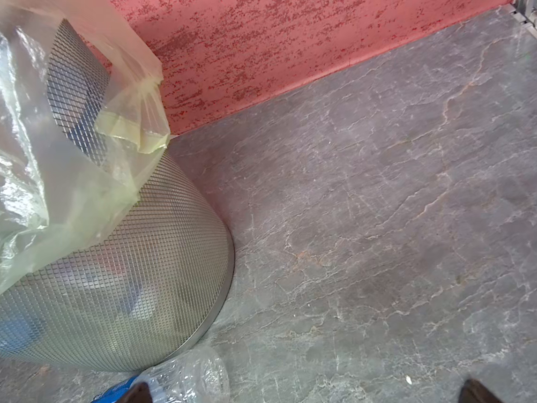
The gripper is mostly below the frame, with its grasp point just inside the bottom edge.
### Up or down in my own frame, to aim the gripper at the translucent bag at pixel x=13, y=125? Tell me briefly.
It's up in the gripper's frame.

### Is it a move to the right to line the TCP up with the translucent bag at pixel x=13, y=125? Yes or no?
No.

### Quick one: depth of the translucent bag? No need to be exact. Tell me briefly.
The camera depth at the translucent bag is 143 millimeters.

